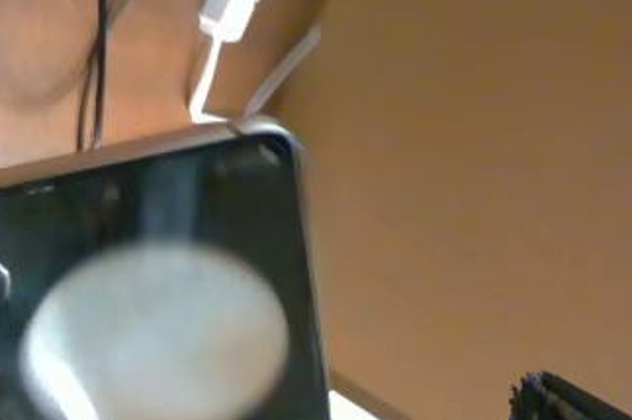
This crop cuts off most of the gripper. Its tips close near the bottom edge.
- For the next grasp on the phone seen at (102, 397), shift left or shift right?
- Left for the phone seen at (102, 397).
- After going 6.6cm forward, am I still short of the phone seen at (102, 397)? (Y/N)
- N.
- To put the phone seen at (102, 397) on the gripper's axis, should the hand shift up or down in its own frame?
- It's down.
